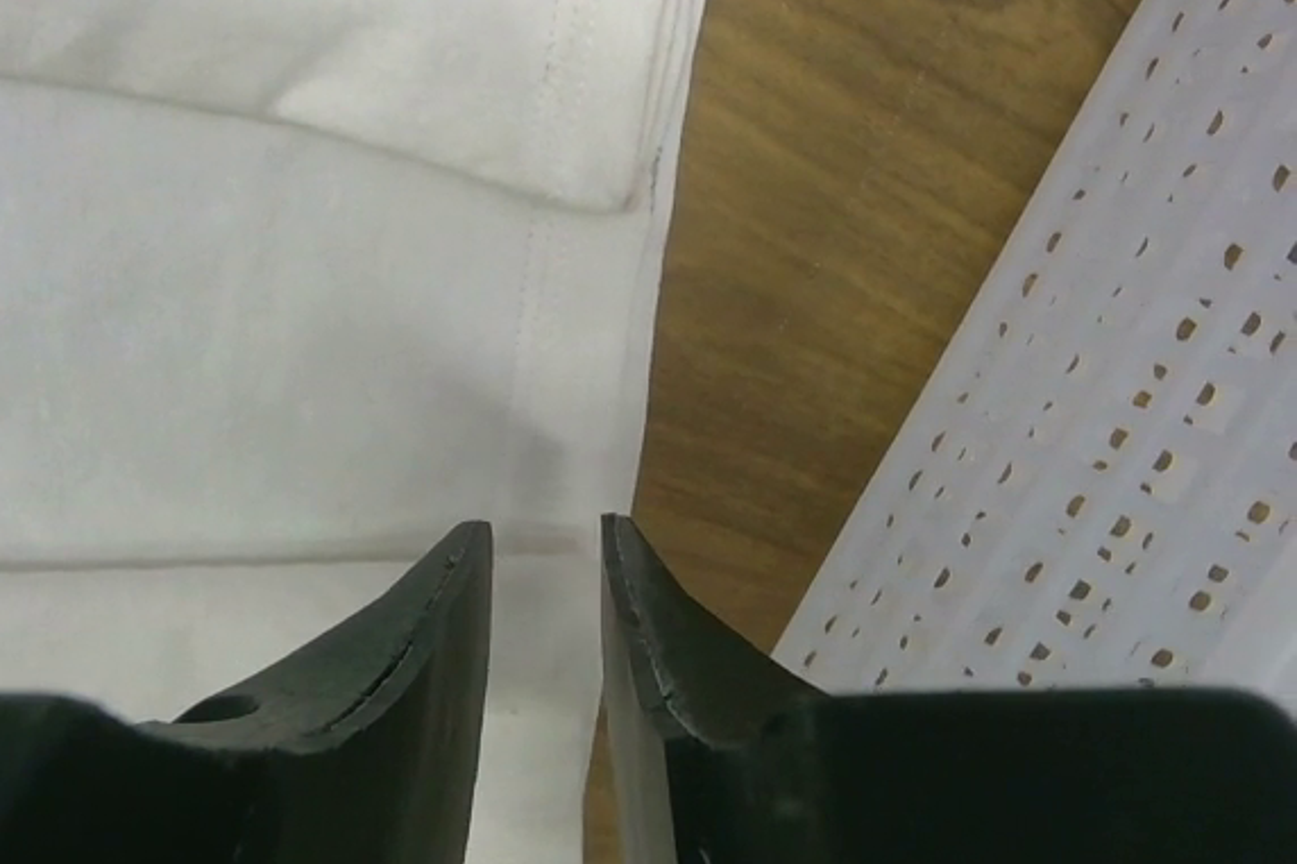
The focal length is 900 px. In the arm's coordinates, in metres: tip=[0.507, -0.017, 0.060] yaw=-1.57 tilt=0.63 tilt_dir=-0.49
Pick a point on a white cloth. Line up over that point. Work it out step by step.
White cloth: at (191, 368)
Where the gripper would land: (507, 483)
Gap right in the picture ≈ -0.052 m
Gap up in the picture ≈ 0.029 m
Picture right, in the arm's axes = (cos(yaw), sin(yaw)) = (cos(-1.57), sin(-1.57)) = (0.001, -1.000)
Picture up, in the arm's axes = (-sin(yaw), cos(yaw)) = (1.000, 0.001)
Move = gap right × picture right + gap up × picture up = -0.052 × (0.001, -1.000) + 0.029 × (1.000, 0.001) = (0.029, 0.052) m
Target = tip + move = (0.507, -0.017) + (0.029, 0.052) = (0.536, 0.035) m
Distance to move = √(0.029² + 0.052²) = 0.060 m
Already lined up (within 0.02 m)? 0.060 ≥ 0.02, so no
